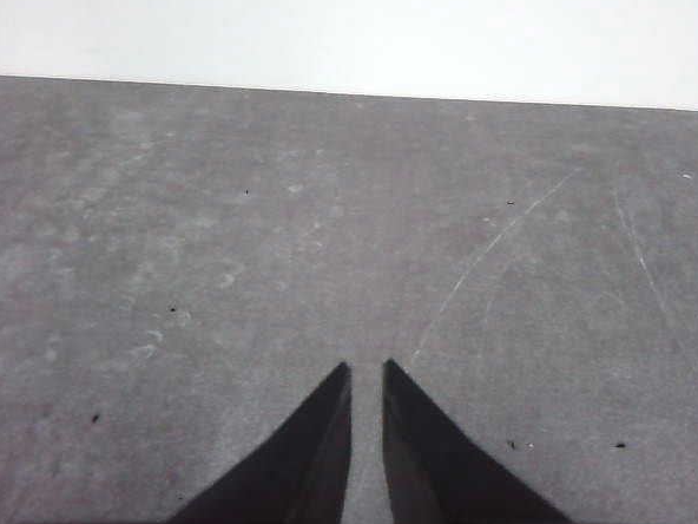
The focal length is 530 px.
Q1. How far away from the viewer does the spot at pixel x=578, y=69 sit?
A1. The depth is 647 mm.

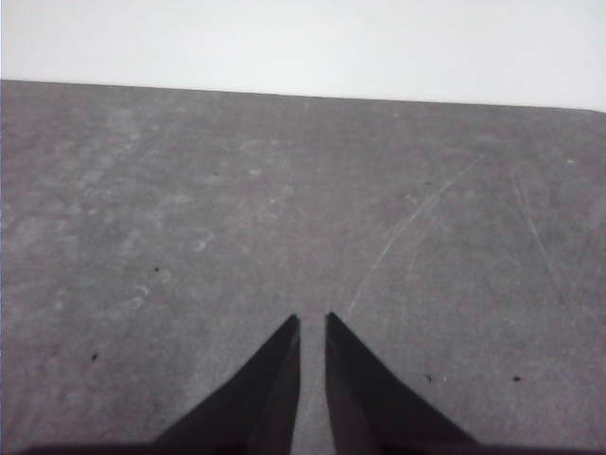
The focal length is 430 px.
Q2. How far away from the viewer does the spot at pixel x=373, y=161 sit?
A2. The depth is 495 mm.

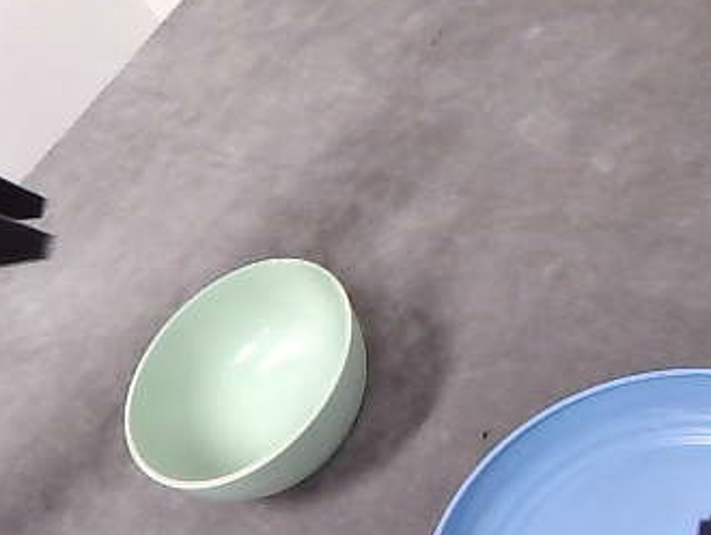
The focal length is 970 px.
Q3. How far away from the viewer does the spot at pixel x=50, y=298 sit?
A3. The depth is 709 mm.

